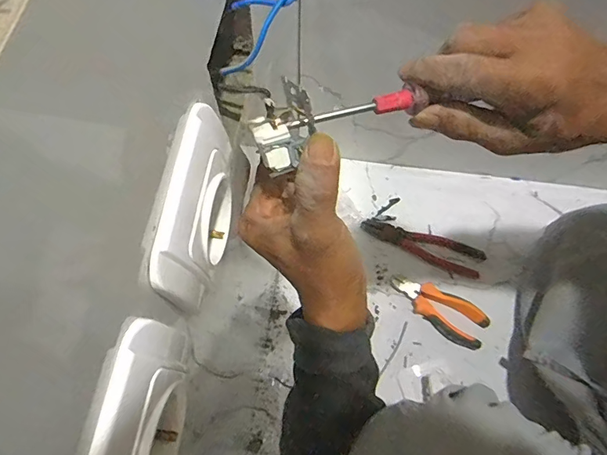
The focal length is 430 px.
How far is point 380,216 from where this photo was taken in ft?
2.343

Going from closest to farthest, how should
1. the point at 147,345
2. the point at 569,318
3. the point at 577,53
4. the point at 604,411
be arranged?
the point at 147,345 < the point at 577,53 < the point at 604,411 < the point at 569,318

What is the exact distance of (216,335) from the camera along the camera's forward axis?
0.636 meters

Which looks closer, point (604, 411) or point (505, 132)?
point (505, 132)

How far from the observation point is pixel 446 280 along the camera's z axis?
0.683 m

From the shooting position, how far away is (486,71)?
24.2 centimetres

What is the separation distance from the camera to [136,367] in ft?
0.452

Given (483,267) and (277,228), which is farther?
(483,267)

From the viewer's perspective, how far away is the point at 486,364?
62.9 cm

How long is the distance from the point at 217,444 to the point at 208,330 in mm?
152

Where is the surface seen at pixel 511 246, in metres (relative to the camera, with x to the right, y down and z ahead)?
(0.336, 0.030, 0.701)

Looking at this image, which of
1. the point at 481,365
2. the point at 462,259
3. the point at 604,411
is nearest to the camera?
the point at 604,411

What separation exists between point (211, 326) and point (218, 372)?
0.066 metres

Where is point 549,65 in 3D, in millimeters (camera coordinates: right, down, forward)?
(134, -89, 237)

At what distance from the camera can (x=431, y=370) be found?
624 millimetres

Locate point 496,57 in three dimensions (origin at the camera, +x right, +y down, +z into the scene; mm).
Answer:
(110, -97, 247)

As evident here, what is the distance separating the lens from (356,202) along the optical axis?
72.3 cm

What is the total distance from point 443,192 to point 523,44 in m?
0.505

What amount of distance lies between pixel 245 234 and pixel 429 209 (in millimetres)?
487

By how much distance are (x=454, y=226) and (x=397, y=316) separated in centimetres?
17.9

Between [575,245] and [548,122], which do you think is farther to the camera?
[575,245]

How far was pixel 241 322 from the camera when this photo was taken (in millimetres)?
650

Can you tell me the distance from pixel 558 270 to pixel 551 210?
19.3cm
